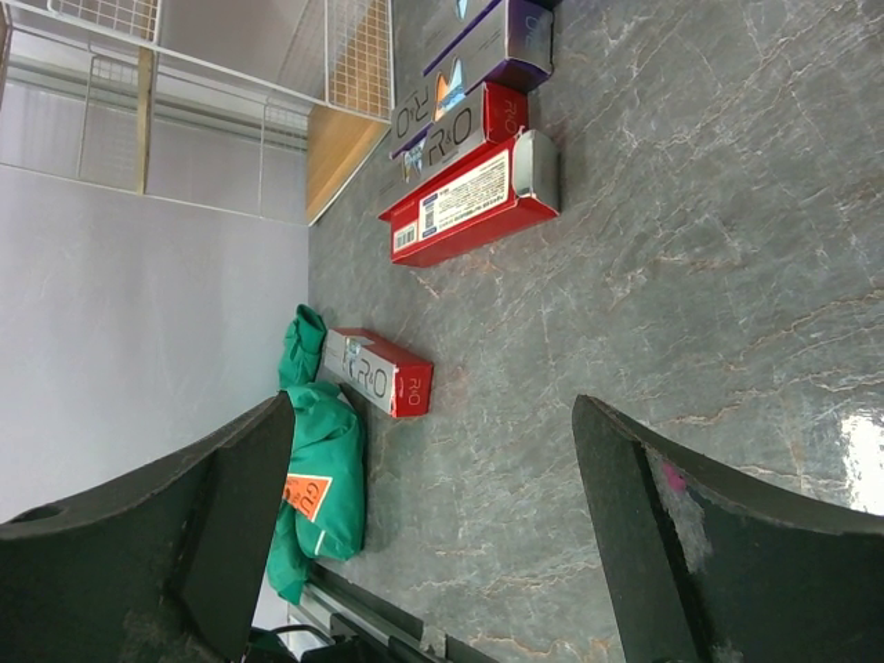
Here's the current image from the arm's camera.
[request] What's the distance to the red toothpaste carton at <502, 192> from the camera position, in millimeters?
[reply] 361
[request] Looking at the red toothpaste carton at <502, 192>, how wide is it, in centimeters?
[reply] 6
